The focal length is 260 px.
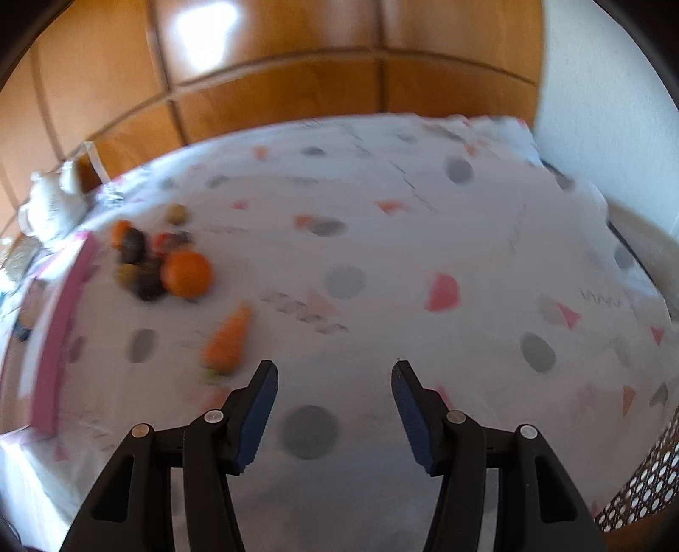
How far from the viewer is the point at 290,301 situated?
7.14 inches

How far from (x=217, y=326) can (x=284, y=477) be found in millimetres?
111

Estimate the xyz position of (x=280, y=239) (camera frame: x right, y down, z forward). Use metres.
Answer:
(-0.047, -0.051, 0.226)

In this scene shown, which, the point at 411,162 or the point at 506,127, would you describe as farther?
the point at 506,127

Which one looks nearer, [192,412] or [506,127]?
[192,412]

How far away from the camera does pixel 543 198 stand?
20.5 cm

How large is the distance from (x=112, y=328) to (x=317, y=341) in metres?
0.194

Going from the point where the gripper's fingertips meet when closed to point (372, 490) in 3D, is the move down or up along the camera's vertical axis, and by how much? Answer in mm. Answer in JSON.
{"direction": "down", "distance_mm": 57}

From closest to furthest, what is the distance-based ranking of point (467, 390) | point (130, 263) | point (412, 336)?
1. point (467, 390)
2. point (412, 336)
3. point (130, 263)

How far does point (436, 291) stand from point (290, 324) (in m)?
0.104

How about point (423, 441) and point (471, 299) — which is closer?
point (423, 441)

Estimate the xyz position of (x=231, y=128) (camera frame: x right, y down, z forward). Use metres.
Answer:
(-0.196, -0.321, 0.395)

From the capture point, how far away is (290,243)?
0.221m

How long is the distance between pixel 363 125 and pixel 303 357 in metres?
0.421

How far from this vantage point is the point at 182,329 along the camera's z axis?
172 mm

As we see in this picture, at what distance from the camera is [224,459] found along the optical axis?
0.191 ft

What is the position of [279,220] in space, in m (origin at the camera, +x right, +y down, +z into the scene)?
(-0.054, -0.076, 0.247)

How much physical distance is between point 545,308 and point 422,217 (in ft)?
0.461

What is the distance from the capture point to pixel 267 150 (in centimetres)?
31.7

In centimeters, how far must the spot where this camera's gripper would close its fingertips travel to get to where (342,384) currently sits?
1.6

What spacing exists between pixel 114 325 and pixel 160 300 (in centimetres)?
5.8

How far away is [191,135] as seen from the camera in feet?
1.275

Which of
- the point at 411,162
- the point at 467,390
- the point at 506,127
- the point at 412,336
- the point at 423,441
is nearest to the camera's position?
the point at 423,441

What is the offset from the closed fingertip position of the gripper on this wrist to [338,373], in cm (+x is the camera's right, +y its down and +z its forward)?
(0.2, 0.7, 1.5)

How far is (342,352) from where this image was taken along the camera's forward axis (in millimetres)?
152

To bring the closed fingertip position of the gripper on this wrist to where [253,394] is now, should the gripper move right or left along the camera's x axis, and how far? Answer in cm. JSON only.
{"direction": "left", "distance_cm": 3.0}

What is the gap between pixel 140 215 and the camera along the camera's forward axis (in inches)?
11.72
